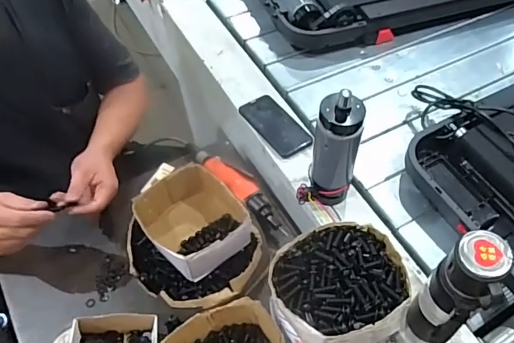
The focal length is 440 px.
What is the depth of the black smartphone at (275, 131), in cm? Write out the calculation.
Edge pixels: (251, 100), (300, 151)
Actual size across the view ≈ 14.5 cm
Apparent size = √((300 - 251)² + (151 - 100)²) = 71 px
Depth = focal length · actual size / apparent size = 440 · 14.5 / 71 = 89.9 cm
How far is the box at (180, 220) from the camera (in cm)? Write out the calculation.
Edge pixels: (163, 178), (225, 261)
Actual size across the view ≈ 17.4 cm
Apparent size = √((225 - 163)² + (261 - 178)²) = 104 px
Depth = focal length · actual size / apparent size = 440 · 17.4 / 104 = 73.6 cm
